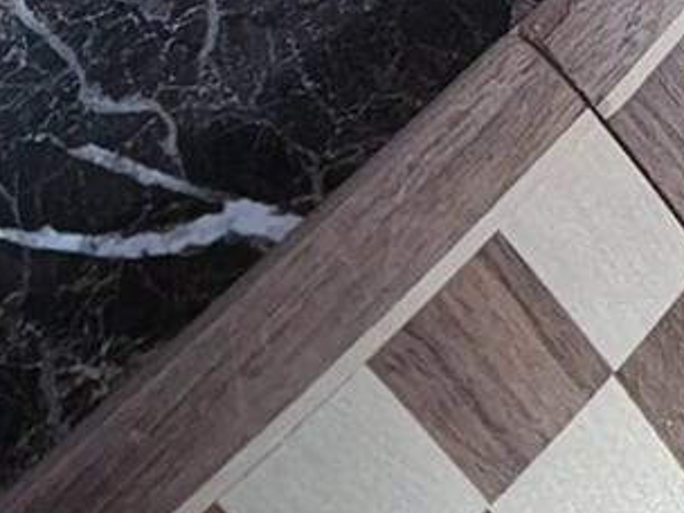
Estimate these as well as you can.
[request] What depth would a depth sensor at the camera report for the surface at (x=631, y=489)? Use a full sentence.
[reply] From the viewpoint of this photo, the surface at (x=631, y=489) is 121mm away.
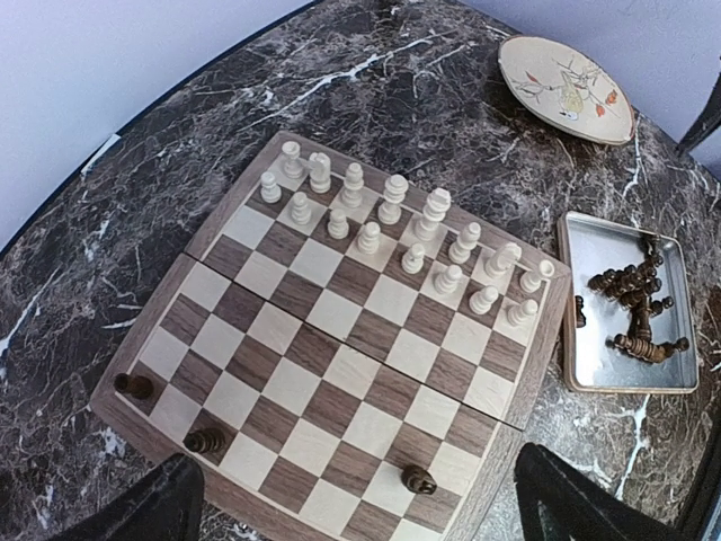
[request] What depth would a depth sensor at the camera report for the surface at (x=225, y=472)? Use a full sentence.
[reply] From the viewpoint of this photo, the surface at (x=225, y=472) is 224mm away.
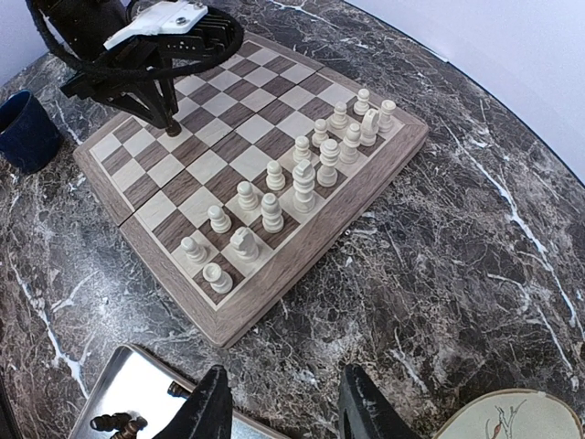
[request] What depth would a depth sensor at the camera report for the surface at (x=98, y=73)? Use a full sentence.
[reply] From the viewpoint of this photo, the surface at (x=98, y=73) is 183mm away.
